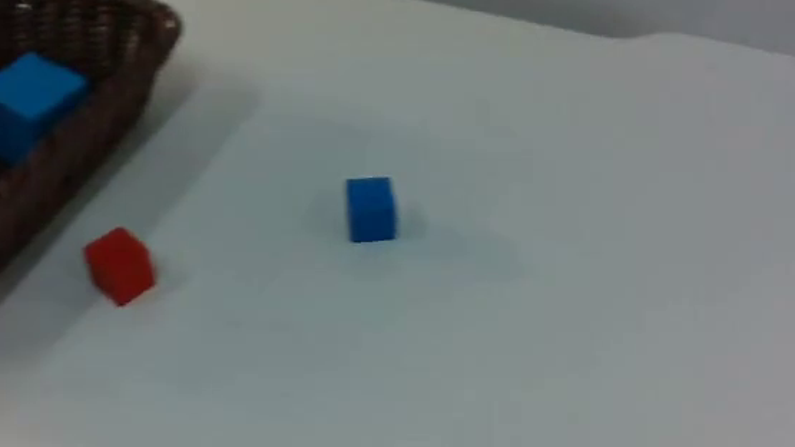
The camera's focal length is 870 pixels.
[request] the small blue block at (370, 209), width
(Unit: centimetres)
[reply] About 3.1 cm
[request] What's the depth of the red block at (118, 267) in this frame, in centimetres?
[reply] About 50.0 cm
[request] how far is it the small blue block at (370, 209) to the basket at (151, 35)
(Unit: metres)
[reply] About 0.210 m
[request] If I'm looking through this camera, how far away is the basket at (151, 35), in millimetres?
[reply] About 605 mm
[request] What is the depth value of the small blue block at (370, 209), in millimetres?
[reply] About 533 mm
